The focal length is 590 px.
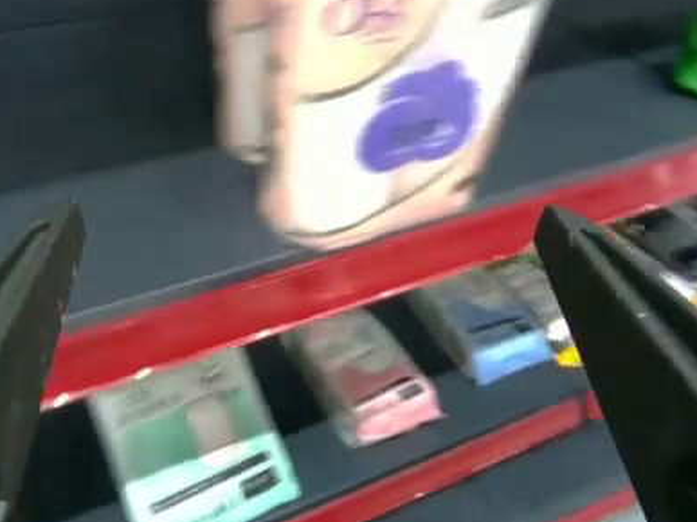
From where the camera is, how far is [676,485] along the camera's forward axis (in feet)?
0.305

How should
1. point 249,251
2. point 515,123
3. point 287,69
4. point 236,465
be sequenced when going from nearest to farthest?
point 287,69, point 249,251, point 515,123, point 236,465

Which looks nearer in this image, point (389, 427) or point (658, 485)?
point (658, 485)

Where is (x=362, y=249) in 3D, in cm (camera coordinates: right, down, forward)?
(0.8, -0.8, 38.0)

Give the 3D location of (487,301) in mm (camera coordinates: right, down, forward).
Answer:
(187, 55, 848)

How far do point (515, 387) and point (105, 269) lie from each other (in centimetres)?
60.7

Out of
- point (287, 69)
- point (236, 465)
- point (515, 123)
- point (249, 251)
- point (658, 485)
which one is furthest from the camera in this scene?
point (236, 465)

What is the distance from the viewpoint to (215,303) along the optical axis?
345mm

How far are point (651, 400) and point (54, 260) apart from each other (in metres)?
0.105

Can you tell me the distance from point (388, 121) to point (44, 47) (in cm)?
33.5

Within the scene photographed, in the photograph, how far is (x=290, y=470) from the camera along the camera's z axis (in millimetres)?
643

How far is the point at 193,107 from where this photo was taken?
0.490 m

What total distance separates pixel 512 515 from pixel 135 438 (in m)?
0.752

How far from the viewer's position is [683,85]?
572mm

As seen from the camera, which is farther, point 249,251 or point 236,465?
point 236,465

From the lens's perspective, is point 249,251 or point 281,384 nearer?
point 249,251

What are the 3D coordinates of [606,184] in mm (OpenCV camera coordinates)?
(184, -56, 454)

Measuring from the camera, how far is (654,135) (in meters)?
0.490

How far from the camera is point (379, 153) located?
0.333m

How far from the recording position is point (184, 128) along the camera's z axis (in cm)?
46.6

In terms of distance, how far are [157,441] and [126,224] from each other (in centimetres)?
30.3

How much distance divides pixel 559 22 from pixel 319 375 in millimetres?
485

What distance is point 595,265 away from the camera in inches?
4.49
